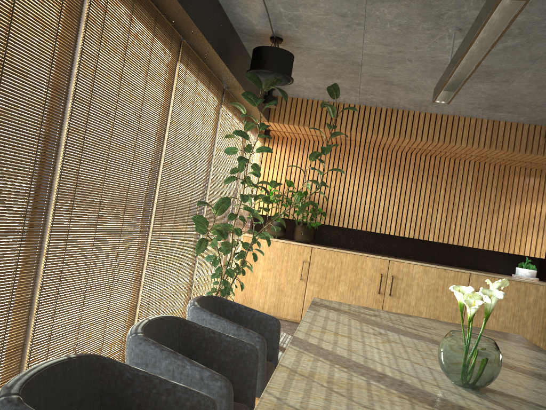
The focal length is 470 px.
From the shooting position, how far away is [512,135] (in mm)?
6765

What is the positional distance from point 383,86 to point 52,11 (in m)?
4.42

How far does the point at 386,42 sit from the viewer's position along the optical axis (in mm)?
4708

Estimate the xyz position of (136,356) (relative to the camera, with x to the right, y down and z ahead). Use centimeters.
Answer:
(-66, 74, 229)

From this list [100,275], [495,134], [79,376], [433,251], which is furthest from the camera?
[433,251]

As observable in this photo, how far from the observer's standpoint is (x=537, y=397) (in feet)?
7.57

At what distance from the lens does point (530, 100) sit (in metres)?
5.74

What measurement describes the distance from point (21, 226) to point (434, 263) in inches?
264

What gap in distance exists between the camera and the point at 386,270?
7453 millimetres

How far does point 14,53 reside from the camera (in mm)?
2312

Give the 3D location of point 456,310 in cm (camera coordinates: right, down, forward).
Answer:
(281, 162, 726)

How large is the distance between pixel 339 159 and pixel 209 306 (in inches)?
213

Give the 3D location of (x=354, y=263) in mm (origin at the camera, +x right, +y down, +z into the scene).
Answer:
(1296, 939, 7539)

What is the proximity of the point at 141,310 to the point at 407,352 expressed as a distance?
2463 mm

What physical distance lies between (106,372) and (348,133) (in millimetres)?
5861

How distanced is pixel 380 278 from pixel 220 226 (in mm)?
3295

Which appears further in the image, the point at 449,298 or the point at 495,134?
the point at 449,298

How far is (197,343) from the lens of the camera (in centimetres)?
282

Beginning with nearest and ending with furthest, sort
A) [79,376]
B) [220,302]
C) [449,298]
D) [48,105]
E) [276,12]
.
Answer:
1. [79,376]
2. [48,105]
3. [220,302]
4. [276,12]
5. [449,298]

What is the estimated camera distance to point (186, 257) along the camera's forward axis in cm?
563

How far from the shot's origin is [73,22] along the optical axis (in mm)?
2724

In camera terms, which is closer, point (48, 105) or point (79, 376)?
point (79, 376)

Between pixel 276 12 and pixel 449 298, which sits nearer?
pixel 276 12
